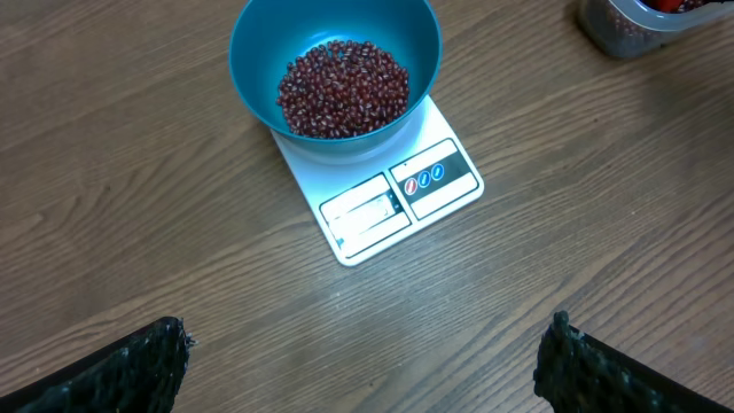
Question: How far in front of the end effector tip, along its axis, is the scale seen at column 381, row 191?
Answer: 24.5 centimeters.

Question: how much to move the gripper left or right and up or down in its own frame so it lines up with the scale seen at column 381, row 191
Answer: 1.2 centimeters to the right; 6.6 centimeters down.

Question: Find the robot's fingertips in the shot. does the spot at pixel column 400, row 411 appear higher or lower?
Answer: Lower.

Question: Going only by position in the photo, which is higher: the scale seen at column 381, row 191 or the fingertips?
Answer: The scale seen at column 381, row 191.

